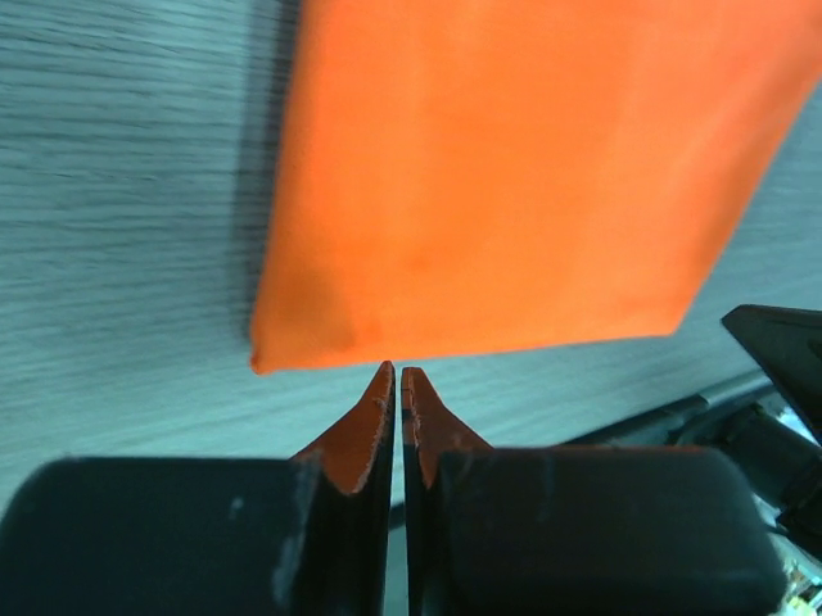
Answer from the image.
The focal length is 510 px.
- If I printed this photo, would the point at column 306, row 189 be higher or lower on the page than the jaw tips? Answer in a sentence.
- In the photo, the point at column 306, row 189 appears higher than the jaw tips.
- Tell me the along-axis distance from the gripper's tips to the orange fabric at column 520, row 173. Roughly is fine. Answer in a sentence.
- The forward offset of the orange fabric from the gripper's fingertips along the tool axis is 7 cm.
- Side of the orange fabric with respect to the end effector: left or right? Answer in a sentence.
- Relative to the end effector, the orange fabric falls on the right.
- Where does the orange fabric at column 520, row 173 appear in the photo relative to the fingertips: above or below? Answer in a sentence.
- In the photo, the orange fabric at column 520, row 173 is above the fingertips.
